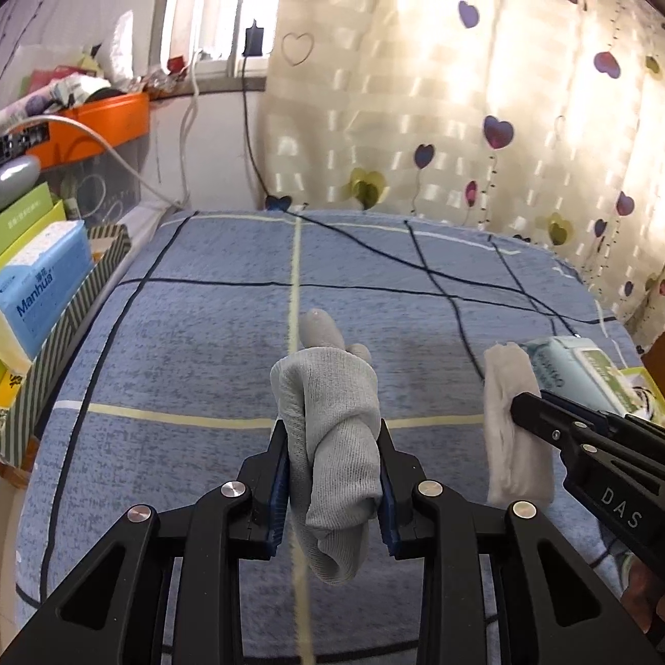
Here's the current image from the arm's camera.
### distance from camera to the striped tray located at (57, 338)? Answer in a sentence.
In camera coordinates, the striped tray located at (57, 338) has a depth of 20.4 cm.

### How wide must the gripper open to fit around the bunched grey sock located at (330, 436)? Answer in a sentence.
The real-world width of the bunched grey sock located at (330, 436) is close to 2.8 cm.

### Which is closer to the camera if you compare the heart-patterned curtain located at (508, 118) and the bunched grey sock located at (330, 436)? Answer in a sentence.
Comparing how far the heart-patterned curtain located at (508, 118) and the bunched grey sock located at (330, 436) are from the camera, the nearer is the bunched grey sock.

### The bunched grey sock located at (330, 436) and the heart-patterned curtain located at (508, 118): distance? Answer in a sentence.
The segment joining the bunched grey sock located at (330, 436) and the heart-patterned curtain located at (508, 118) has a length of 60.8 cm.

